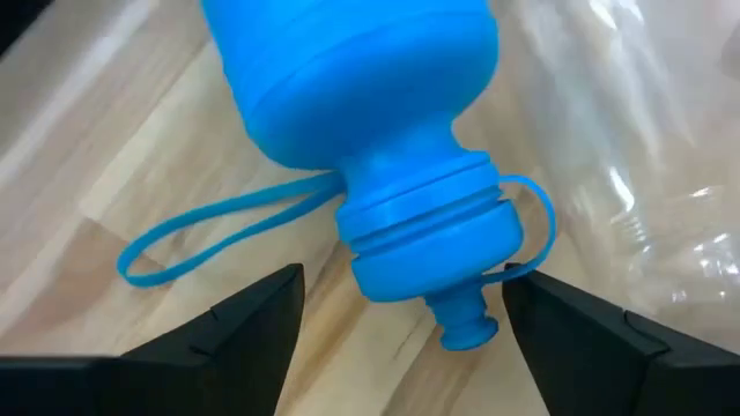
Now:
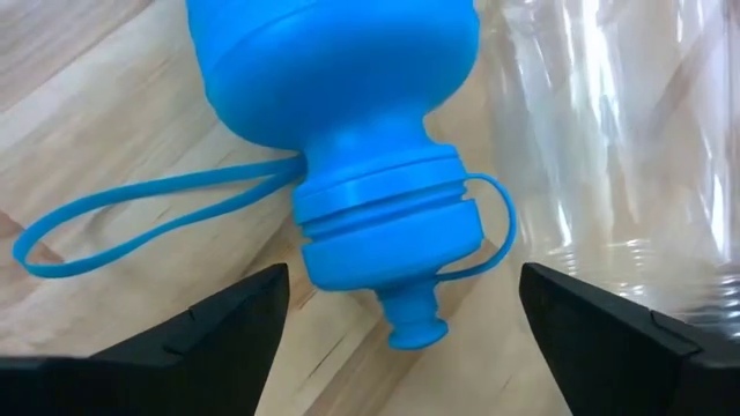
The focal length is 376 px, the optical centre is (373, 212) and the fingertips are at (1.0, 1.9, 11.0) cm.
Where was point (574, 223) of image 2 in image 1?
[634, 187]
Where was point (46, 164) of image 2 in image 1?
[150, 196]
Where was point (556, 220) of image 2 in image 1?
[614, 189]
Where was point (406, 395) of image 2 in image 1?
[474, 393]
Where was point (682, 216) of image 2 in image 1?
out of view
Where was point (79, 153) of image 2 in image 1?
[171, 184]
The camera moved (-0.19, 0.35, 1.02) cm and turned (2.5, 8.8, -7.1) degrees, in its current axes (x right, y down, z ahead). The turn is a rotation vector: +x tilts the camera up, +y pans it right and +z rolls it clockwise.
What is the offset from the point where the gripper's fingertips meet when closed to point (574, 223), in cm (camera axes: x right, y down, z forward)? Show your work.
Match in image 1: (634, 187)
Lens distortion: small, but the shift is too small to rely on once the turn is undone
Depth ≈ 16.1 cm
Right of the camera = (x - centre x) * depth / focal length = (574 - 373) * 16.1 / 376 = 8.6 cm
Down from the camera = (y - centre y) * depth / focal length = (223 - 212) * 16.1 / 376 = 0.5 cm
From the fingertips = (right, down, depth) - fingertips = (8.6, 0.5, 16.1) - (1.0, 1.9, 11.0) = (7.6, -1.4, 5.1) cm
Between the fingers? no
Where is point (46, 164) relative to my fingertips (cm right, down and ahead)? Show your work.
Match in image 1: (150, 196)
Lens distortion: small, but the shift is too small to rely on once the turn is undone
Depth ≈ 10.9 cm
Right of the camera = (x - centre x) * depth / focal length = (46 - 373) * 10.9 / 376 = -9.5 cm
Down from the camera = (y - centre y) * depth / focal length = (164 - 212) * 10.9 / 376 = -1.4 cm
From the fingertips = (right, down, depth) - fingertips = (-9.5, -1.4, 10.9) - (1.0, 1.9, 11.0) = (-10.5, -3.3, -0.1) cm
Between the fingers? no
